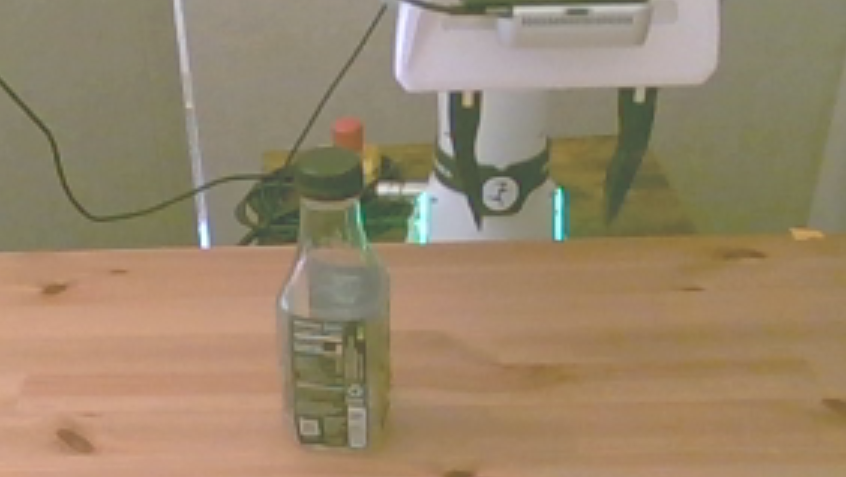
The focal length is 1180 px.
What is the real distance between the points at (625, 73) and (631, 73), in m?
0.004
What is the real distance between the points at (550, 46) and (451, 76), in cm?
6.2
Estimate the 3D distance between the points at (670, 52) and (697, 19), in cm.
2.4
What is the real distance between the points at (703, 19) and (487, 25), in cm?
12.8
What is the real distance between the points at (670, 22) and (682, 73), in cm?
3.3
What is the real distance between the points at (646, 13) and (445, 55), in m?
0.121
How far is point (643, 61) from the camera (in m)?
0.714
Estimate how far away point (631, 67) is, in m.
0.716
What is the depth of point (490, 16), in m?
0.707
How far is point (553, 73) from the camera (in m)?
0.719
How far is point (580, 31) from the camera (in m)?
0.707
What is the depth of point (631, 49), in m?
0.711
